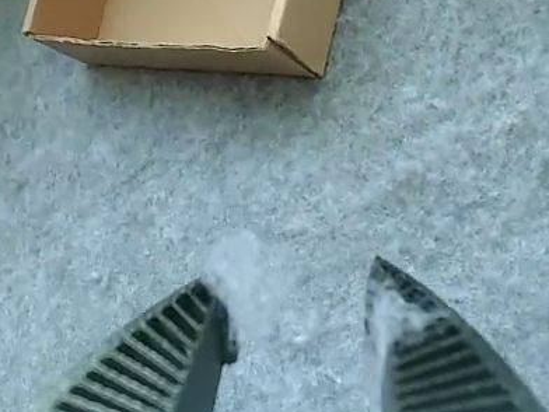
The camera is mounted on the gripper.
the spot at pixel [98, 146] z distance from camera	13 inches
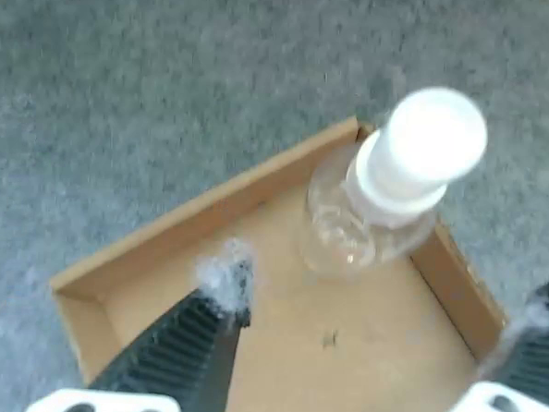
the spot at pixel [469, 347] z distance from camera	8 inches
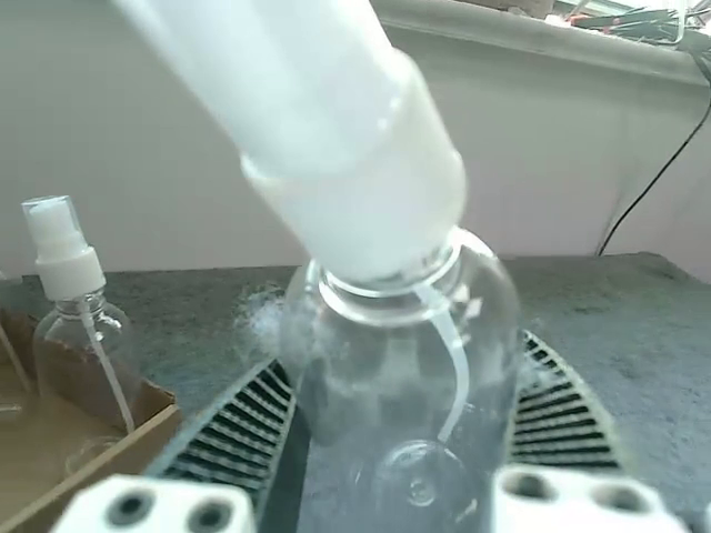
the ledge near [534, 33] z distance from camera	19 inches
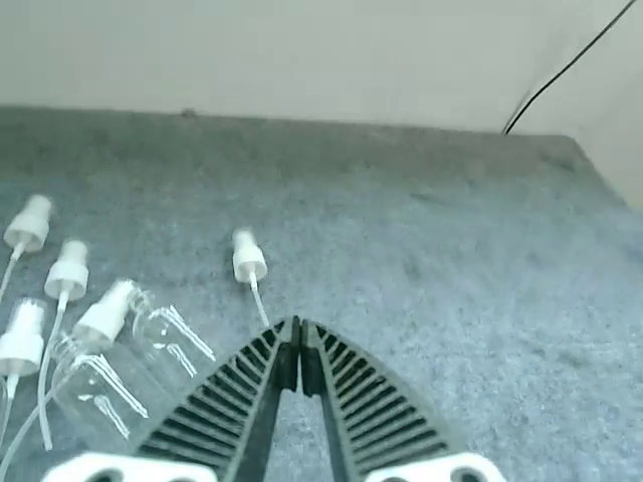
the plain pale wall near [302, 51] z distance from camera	18 inches
